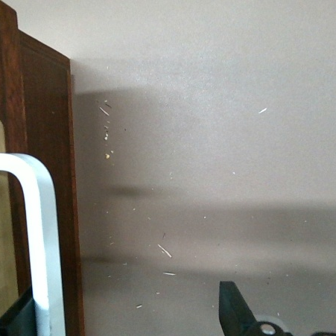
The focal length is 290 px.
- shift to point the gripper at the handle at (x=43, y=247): 36 millimetres left, then 38 millimetres up
